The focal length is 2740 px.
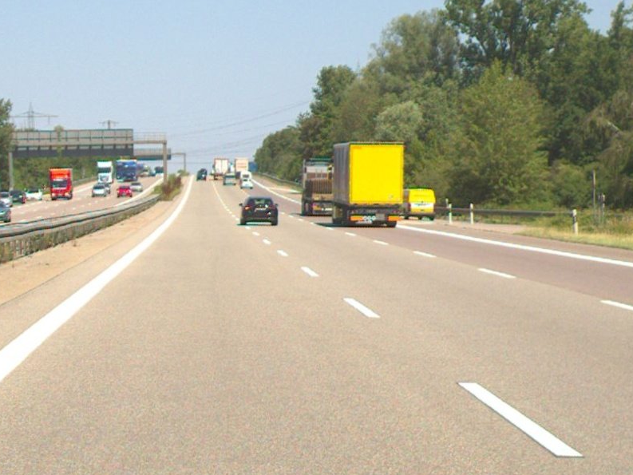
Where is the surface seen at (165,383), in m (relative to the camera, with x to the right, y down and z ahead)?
(-1.18, 1.13, 21.27)

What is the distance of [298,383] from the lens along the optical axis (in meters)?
21.5

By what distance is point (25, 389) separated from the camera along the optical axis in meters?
20.8

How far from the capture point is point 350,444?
16.4 meters

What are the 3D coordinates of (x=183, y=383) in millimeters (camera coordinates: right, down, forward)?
(-1031, 1133, 21323)

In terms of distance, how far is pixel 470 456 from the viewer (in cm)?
1586

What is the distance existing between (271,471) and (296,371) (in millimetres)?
8154

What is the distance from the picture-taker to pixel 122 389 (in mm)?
21006

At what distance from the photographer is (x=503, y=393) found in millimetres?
20798

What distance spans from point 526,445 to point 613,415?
265 centimetres

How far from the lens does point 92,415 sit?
18.4 metres

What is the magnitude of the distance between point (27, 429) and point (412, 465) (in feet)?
10.6

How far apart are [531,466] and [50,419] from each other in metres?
4.21

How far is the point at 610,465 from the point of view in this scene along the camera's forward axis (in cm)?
1539

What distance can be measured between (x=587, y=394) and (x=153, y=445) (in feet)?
17.5

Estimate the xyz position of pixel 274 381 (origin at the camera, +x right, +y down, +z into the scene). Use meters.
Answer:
(-0.33, 1.14, 21.91)

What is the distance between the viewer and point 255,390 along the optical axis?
828 inches
